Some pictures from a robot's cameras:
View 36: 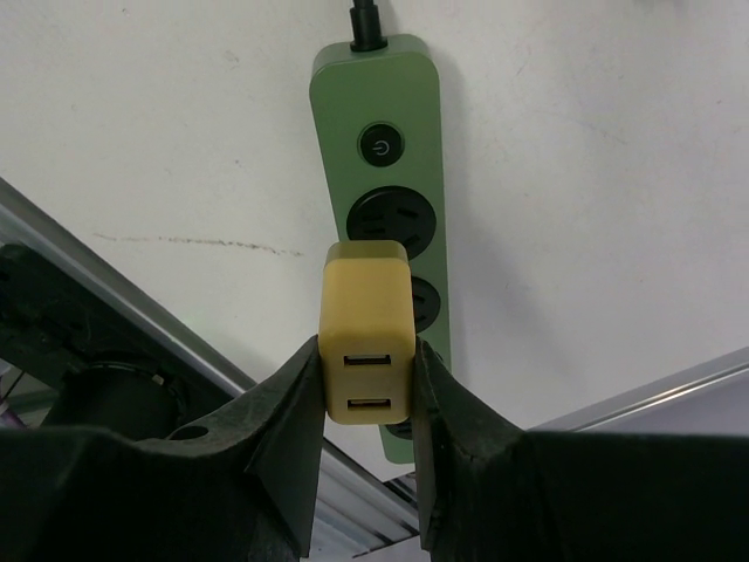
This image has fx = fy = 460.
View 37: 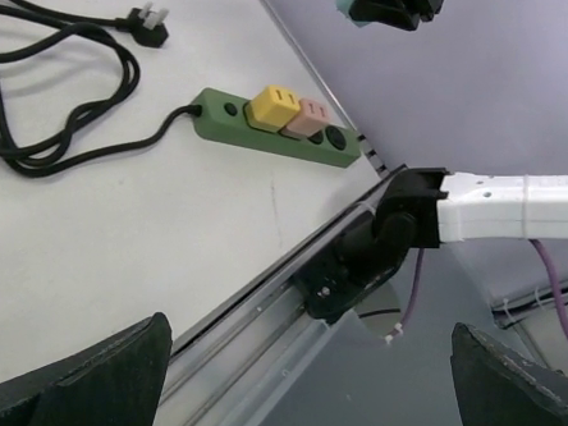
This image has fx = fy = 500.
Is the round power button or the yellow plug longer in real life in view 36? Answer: the yellow plug
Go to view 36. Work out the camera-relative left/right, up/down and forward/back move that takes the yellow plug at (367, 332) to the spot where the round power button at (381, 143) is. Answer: right: 0.3 cm, up: 6.5 cm, forward: 4.6 cm
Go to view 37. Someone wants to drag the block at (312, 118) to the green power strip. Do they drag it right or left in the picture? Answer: left
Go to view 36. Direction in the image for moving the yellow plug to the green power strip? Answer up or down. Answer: up
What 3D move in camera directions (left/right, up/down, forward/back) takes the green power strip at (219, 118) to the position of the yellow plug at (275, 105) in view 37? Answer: right: 5.8 cm, up: 1.4 cm, forward: 0.2 cm
